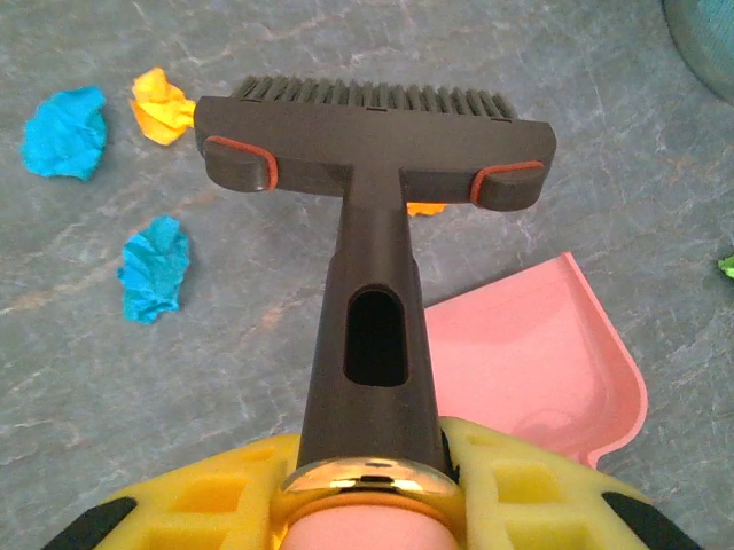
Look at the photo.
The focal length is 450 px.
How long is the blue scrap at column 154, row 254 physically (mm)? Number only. 76
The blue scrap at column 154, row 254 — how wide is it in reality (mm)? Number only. 38
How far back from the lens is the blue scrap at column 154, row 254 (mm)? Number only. 298
